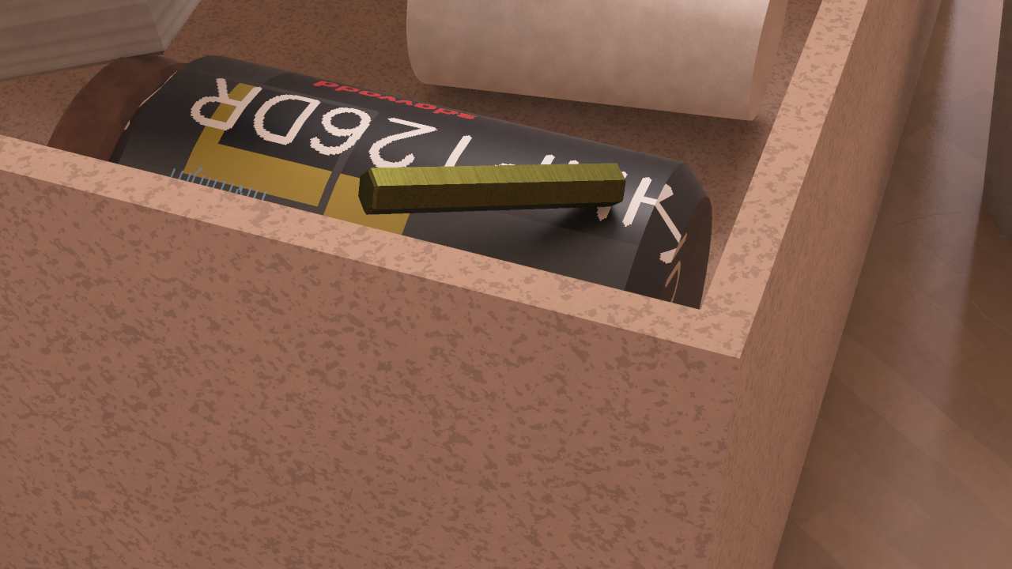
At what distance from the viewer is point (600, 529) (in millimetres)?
205

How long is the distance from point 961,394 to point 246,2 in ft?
0.83

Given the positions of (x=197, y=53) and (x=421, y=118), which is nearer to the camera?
(x=421, y=118)

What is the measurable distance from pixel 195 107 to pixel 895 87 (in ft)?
0.51

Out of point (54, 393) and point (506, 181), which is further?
point (506, 181)

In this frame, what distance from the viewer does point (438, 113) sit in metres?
0.36

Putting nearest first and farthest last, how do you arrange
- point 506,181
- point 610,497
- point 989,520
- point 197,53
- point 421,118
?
point 610,497
point 506,181
point 421,118
point 989,520
point 197,53

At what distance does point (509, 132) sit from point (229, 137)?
0.06 meters

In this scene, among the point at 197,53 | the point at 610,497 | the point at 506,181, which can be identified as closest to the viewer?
the point at 610,497

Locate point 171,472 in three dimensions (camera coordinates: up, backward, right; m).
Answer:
(-0.026, -0.229, -0.046)

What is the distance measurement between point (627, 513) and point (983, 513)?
20.8cm

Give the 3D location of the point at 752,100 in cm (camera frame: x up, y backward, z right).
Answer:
(5.0, -45.3, 6.7)

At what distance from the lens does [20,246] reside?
8.19 inches

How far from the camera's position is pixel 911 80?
46.0 cm

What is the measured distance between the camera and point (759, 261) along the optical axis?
0.19m

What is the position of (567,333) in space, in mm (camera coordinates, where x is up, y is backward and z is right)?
(-5, -185, 7)

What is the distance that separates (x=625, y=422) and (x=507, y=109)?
11.95 inches

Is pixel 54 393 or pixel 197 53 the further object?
pixel 197 53

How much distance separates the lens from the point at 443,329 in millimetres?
191

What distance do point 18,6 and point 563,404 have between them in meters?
0.22

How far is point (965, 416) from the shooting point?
40.7cm

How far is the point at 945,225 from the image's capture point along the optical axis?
0.46 meters

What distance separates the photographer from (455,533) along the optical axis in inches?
8.50
